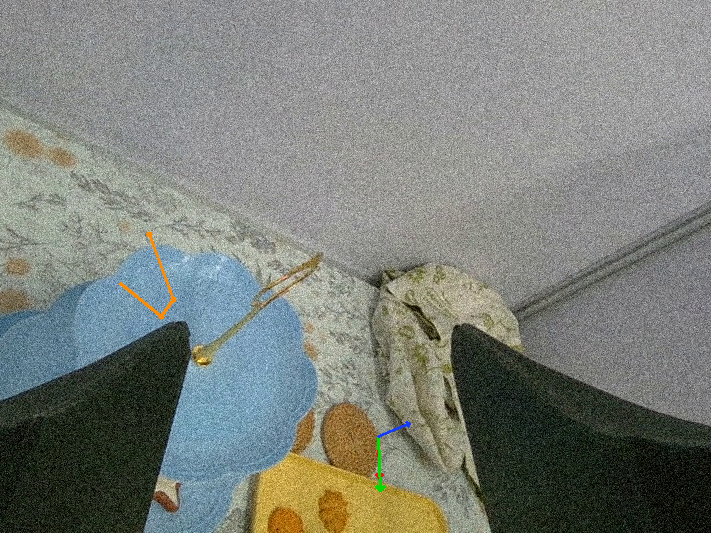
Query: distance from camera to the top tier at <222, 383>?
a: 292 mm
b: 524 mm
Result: a
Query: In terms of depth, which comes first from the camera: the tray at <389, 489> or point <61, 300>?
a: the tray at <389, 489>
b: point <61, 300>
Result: b
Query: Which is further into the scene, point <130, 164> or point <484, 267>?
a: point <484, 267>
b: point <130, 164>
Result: a
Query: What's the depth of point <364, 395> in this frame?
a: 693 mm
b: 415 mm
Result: a
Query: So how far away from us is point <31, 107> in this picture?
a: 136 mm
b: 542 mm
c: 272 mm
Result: b
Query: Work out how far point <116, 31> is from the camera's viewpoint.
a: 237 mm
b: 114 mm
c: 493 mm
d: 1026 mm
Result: c
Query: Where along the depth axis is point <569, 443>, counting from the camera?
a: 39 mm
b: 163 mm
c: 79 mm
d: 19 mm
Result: c
